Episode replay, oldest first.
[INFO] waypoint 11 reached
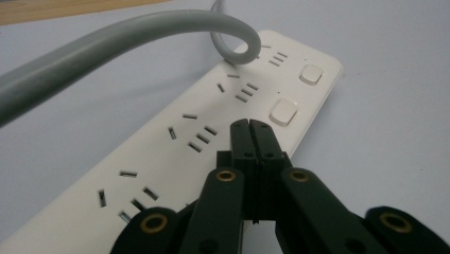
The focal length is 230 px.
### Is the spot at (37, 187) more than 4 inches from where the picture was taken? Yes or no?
Yes.

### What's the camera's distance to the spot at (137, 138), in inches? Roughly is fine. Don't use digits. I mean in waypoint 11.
Five inches.

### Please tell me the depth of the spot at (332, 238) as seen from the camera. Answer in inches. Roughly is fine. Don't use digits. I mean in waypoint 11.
Two inches.

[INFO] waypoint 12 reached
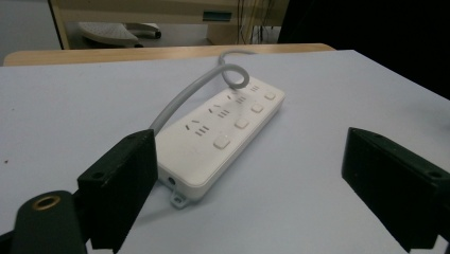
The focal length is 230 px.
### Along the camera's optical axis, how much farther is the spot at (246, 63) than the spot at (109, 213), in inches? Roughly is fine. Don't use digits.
Fifteen inches.

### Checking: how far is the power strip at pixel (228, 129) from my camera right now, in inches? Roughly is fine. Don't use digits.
Ten inches.

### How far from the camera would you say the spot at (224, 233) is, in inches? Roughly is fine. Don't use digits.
Eight inches.

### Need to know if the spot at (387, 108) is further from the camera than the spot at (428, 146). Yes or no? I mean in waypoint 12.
Yes.

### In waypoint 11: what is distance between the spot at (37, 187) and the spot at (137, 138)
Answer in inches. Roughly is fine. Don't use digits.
Three inches.

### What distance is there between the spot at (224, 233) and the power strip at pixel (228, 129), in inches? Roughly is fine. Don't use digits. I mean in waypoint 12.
Four inches.

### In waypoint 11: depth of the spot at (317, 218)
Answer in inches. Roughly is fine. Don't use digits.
Two inches.

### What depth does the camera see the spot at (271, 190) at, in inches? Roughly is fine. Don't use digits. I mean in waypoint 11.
Three inches.

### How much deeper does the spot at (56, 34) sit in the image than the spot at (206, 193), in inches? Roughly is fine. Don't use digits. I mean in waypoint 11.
Six inches.

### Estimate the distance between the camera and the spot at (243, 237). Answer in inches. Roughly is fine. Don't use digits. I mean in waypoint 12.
Eight inches.

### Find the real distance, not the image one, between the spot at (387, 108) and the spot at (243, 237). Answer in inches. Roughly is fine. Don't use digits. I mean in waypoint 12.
Sixteen inches.

